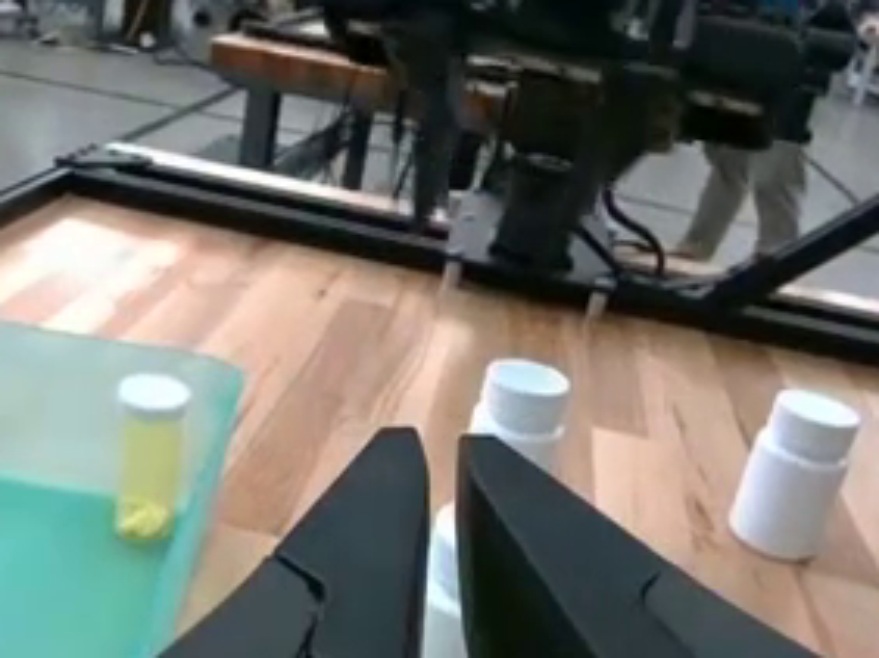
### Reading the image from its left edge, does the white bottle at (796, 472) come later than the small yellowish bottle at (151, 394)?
yes

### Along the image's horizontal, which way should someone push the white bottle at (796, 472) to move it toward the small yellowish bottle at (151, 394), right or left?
left

